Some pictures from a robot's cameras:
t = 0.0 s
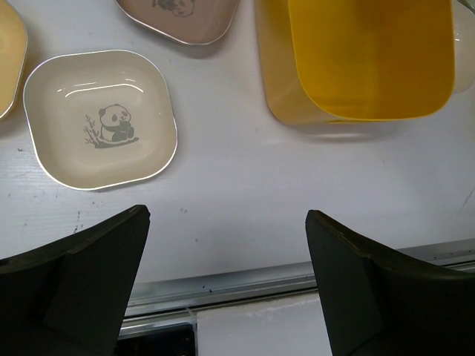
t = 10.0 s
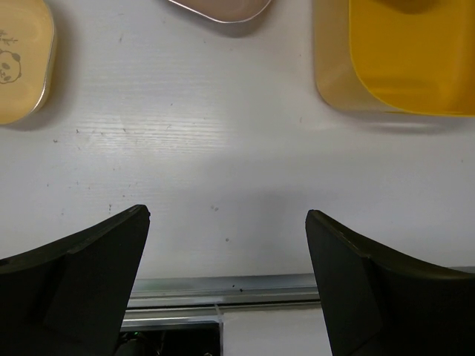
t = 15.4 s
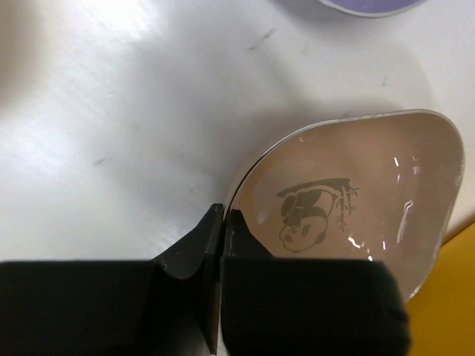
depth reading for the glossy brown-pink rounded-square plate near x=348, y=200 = 18.8 centimetres
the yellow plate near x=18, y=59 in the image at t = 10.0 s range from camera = 30.3 centimetres
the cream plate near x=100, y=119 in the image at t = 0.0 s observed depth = 33.7 centimetres
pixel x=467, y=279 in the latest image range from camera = 19.0 centimetres
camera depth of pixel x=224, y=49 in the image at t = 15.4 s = 14.5 centimetres
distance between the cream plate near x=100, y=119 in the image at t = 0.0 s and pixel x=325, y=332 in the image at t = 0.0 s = 40.5 centimetres
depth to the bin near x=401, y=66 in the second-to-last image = 33.9 centimetres
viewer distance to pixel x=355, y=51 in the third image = 15.8 centimetres
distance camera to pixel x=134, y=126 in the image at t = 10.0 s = 32.3 centimetres
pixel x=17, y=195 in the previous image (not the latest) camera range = 31.9 centimetres
